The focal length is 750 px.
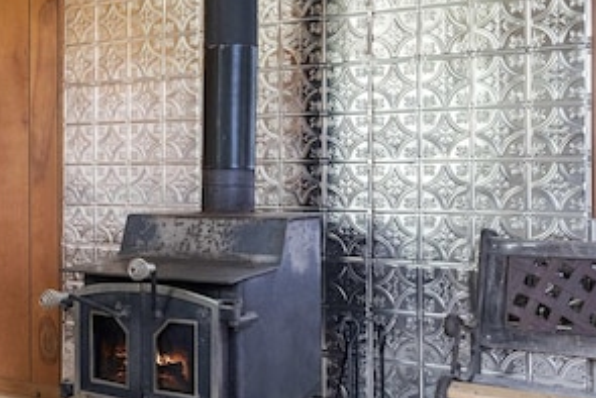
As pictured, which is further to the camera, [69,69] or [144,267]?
[69,69]

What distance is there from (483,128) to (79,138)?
1522mm

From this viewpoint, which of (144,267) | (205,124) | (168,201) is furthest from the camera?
(168,201)

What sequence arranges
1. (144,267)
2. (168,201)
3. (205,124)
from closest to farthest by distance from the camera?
(144,267) → (205,124) → (168,201)

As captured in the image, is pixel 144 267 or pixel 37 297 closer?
pixel 144 267

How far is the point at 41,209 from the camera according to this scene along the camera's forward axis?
2.99 meters

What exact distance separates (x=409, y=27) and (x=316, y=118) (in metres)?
0.41

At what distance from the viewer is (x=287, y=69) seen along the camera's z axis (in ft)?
8.38

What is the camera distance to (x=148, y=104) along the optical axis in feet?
9.11

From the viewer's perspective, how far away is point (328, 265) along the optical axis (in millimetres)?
2526

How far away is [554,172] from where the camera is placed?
226cm

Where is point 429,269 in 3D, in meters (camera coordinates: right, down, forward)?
(0.39, 0.22, 2.39)

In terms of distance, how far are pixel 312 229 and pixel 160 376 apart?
62 centimetres

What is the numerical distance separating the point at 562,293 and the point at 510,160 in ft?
1.34

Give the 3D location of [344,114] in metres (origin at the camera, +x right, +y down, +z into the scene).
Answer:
(0.14, -0.28, 2.48)

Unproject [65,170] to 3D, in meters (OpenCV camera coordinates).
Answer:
(-0.93, -0.11, 2.93)

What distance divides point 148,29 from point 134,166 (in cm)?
52

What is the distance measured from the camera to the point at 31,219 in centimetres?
301

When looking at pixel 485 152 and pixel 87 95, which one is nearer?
pixel 485 152

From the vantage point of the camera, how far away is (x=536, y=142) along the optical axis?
228cm

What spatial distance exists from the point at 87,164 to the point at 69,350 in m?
0.74

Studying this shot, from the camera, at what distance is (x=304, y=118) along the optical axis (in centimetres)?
254

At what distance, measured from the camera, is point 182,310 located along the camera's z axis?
180cm
